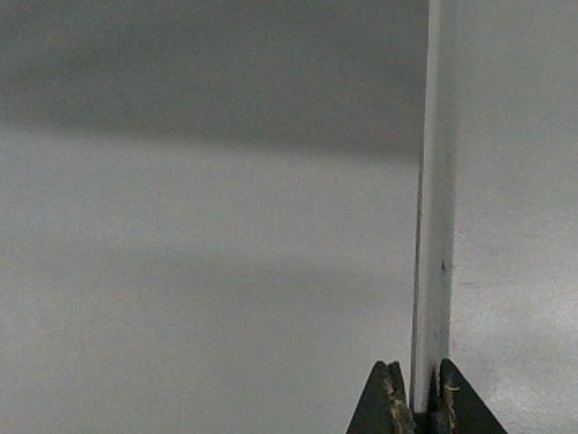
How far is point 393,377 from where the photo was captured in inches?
3.52

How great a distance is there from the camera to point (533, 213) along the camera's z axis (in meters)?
0.114

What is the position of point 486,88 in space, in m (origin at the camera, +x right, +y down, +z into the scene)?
(0.038, -0.025, 0.125)

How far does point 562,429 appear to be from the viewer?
0.101m

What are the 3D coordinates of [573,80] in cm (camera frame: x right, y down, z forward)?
(5.4, -2.6, 12.0)

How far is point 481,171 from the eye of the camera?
121 millimetres

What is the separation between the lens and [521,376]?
9.9 centimetres

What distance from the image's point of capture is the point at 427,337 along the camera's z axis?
95mm

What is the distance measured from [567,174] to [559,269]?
2.0 centimetres

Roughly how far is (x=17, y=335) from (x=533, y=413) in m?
0.944

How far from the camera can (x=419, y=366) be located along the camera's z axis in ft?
0.288

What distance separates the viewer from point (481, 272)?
11.0cm

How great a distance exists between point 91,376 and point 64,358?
0.046 m

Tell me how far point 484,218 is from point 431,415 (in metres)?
0.042

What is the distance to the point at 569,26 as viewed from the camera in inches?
4.86

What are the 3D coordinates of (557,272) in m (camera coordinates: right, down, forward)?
(0.046, 0.009, 0.107)
